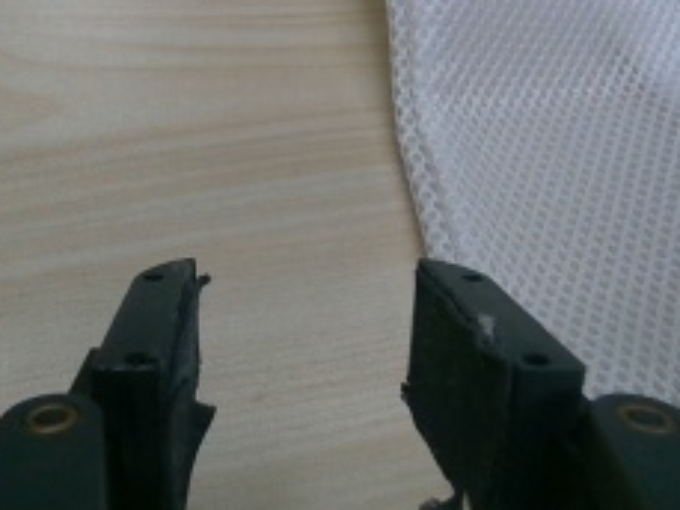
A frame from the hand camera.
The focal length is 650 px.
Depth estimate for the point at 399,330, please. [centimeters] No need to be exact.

roughly 17 cm

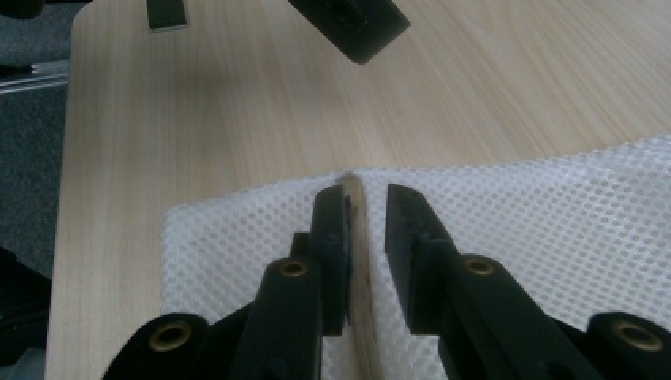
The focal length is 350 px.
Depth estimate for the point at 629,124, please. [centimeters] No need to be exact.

roughly 18 cm

